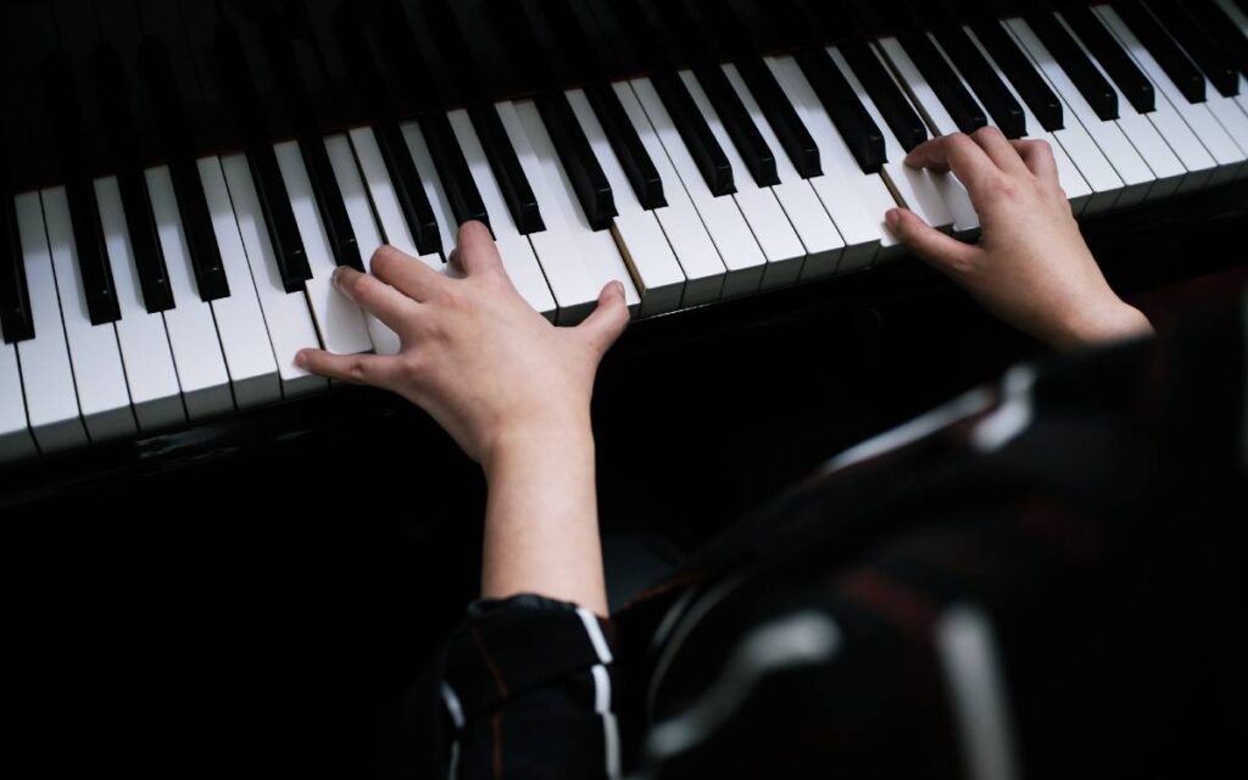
When you look at this photo, can you tell me which of the two, point 1038,642 or point 835,227, is positioned farther away from the camera that took it?

Point 835,227.

So how far is point 1038,642 from the white key seen at 45,343? A rough figure will do.

498 mm.

Guess how far point 151,7 is from the lens. A rough figure will do.

828 mm.

Along the viewing direction, how far away is the white key seen at 45,343? A rough figure will do.

798 mm.

Please give distance of point 23,152 from point 151,7. A rough figure will do.

95 mm.

Depth estimate for point 23,152, please. A rough figure will do.

840 mm.

